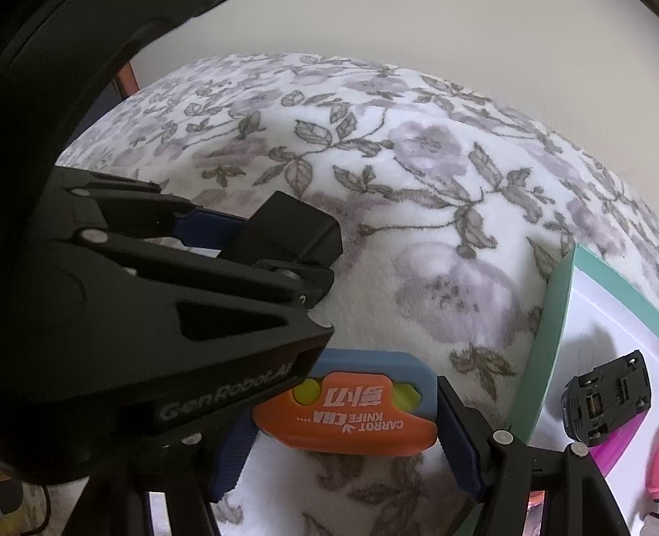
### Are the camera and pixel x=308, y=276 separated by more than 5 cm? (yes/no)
yes

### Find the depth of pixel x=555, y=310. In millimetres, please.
104 mm

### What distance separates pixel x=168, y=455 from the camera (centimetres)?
6 cm

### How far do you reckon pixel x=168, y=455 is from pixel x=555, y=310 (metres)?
0.17 m

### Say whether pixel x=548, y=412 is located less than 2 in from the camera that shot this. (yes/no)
no

